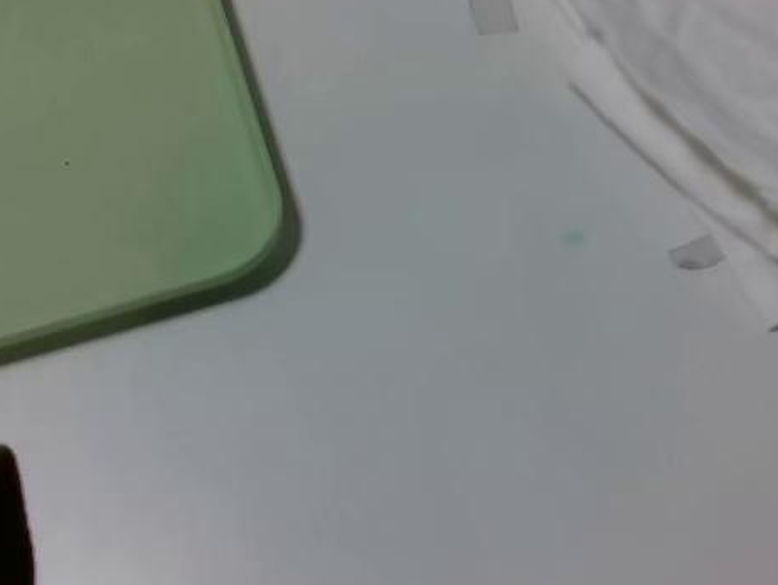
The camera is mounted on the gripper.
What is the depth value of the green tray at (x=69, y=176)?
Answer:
0.437 m
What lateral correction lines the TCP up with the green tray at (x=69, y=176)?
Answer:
Left by 0.144 m
